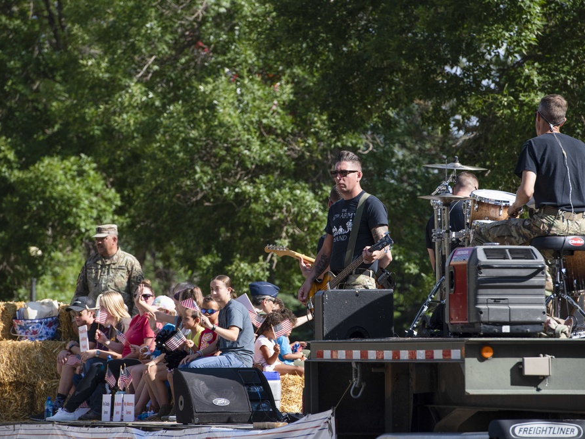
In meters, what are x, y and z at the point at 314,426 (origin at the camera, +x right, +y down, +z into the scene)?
(0.15, 1.38, 12.16)

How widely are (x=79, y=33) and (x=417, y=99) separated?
1968 cm

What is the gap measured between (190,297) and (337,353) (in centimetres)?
811

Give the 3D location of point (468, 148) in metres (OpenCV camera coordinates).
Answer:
(3.15, -1.27, 32.45)

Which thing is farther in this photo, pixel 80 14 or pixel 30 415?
pixel 80 14

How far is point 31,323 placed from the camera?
23878 millimetres

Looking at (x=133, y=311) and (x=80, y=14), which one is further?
(x=80, y=14)

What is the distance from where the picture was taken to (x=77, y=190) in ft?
146

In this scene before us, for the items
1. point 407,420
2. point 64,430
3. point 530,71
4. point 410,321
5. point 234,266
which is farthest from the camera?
point 410,321

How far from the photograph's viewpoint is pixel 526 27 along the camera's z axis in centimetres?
2626

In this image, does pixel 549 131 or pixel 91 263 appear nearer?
pixel 549 131

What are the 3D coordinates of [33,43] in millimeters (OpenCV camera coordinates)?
(-7845, -5350, 55229)

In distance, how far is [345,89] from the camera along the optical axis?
101 feet

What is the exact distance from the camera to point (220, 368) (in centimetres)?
1558

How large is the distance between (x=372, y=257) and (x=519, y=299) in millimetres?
4455

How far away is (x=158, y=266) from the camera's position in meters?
69.5

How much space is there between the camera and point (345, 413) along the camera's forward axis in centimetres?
1309

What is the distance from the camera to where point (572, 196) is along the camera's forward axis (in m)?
12.6

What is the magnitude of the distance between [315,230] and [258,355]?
57.2ft

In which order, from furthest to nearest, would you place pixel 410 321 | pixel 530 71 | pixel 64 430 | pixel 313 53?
pixel 410 321
pixel 313 53
pixel 530 71
pixel 64 430

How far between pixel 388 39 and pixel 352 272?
13.1 m

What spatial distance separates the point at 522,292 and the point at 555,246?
5.04 ft

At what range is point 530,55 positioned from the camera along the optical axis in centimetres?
2925
